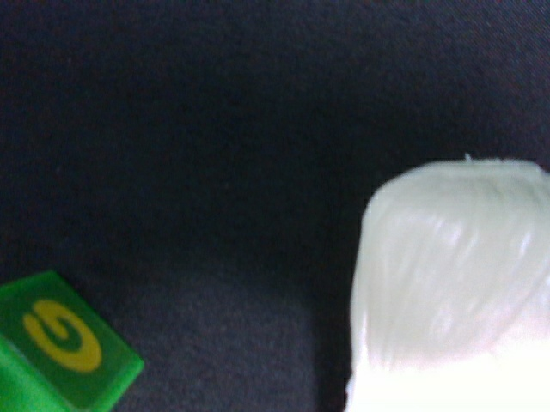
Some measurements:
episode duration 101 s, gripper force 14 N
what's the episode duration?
101 s
what is distance of the point at (146, 330) to the camera
Give it in m. Answer in JSON.
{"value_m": 0.122}
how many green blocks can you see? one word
One
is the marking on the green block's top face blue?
No, it's yellow.
Determine whether the point at (512, 294) is positioned farther from the camera than the point at (130, 353). Answer in JSON.
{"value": false}
0.23 m — is the yellow letter located at (59, 352) closer than that to the camera? Answer in JSON.
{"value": true}
The yellow letter located at (59, 352) to the point at (259, 87), how far? Give it in m. Answer in JSON.
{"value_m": 0.070}
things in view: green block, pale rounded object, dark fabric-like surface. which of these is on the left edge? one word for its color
Green
